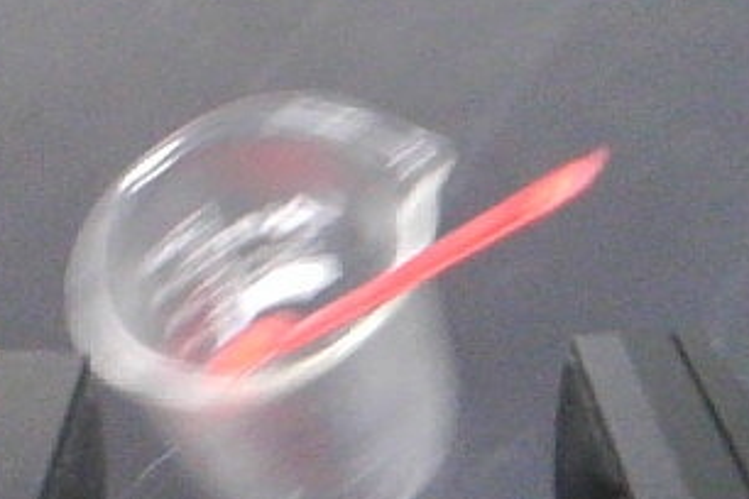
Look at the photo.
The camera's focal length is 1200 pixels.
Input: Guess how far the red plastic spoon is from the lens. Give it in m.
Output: The camera depth at the red plastic spoon is 0.246m.
